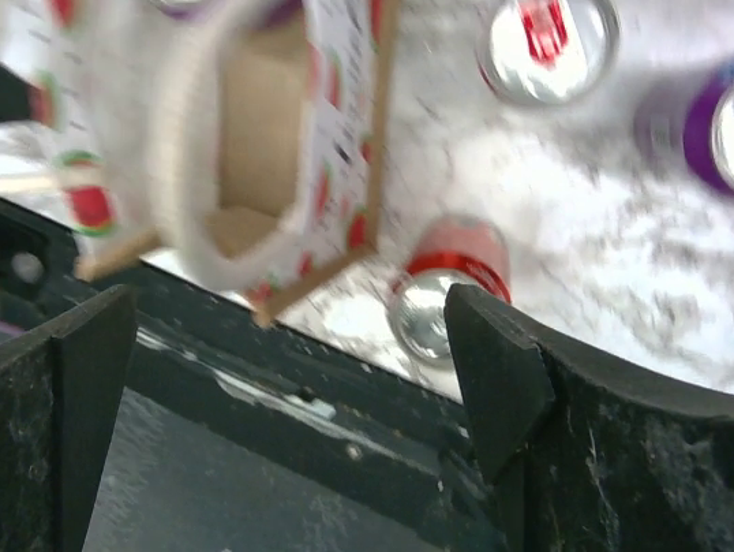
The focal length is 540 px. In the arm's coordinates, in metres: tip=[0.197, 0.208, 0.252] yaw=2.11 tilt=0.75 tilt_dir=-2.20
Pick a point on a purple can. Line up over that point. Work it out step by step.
Purple can: pixel (693, 115)
Going straight down, the gripper lands at: (419, 185)
Error right in the image ~ 0.129 m
Error up in the image ~ 0.048 m
Image right, in the arm's axes = (cos(yaw), sin(yaw)) = (cos(2.11), sin(2.11)) = (-0.513, 0.858)
Image up, in the arm's axes = (-sin(yaw), cos(yaw)) = (-0.858, -0.513)
Move = error right * image right + error up * image up = 0.129 * (-0.513, 0.858) + 0.048 * (-0.858, -0.513) = (-0.107, 0.086) m
Target = tip + move = (0.197, 0.208) + (-0.107, 0.086) = (0.090, 0.294) m
Distance to move = sqrt((-0.107)**2 + 0.086**2) = 0.137 m
Lined up to begin with (within 0.02 m)? 0.137 >= 0.02, so no
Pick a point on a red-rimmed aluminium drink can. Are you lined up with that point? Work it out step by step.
Red-rimmed aluminium drink can: pixel (460, 247)
Going straight down, the gripper lands at: (419, 185)
Error right in the image ~ 0.035 m
Error up in the image ~ -0.021 m
Image right, in the arm's axes = (cos(yaw), sin(yaw)) = (cos(2.11), sin(2.11)) = (-0.513, 0.858)
Image up, in the arm's axes = (-sin(yaw), cos(yaw)) = (-0.858, -0.513)
Move = error right * image right + error up * image up = 0.035 * (-0.513, 0.858) + (-0.021) * (-0.858, -0.513) = (0.000, 0.041) m
Target = tip + move = (0.197, 0.208) + (0.000, 0.041) = (0.197, 0.249) m
Distance to move = sqrt(0.000**2 + 0.041**2) = 0.041 m
Lined up (within 0.02 m)? 0.041 >= 0.02, so no
